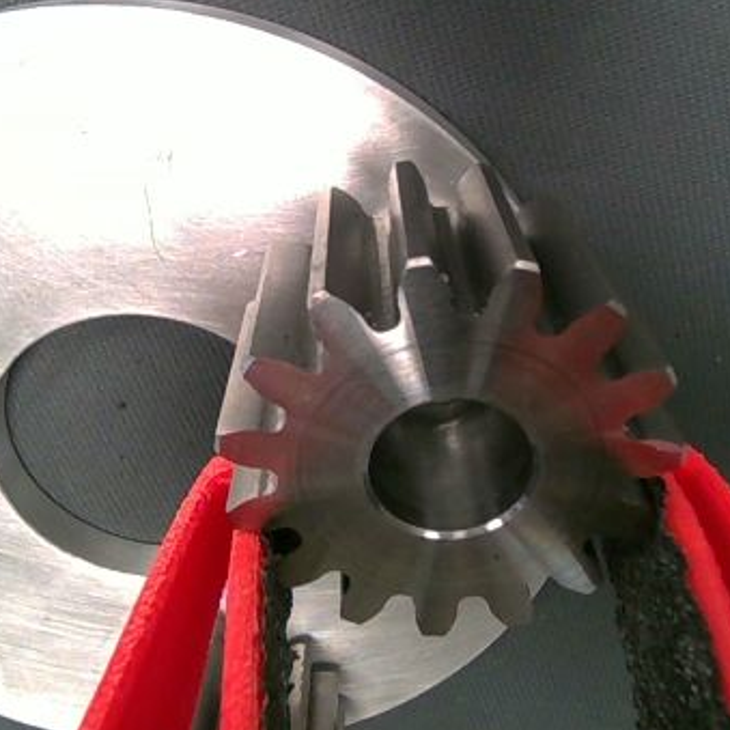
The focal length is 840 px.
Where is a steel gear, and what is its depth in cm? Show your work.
Location: (433, 448)
Edge pixels: (270, 251), (590, 588)
Size in the image = √((590 − 270)² + (588 − 251)²) = 465 px
True size ≈ 4.9 cm
Distance from the camera = focal length × true size / size in the image = 840 × 4.9 / 465 = 8.9 cm
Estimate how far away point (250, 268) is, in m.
0.118
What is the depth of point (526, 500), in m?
0.076
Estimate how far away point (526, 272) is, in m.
0.068
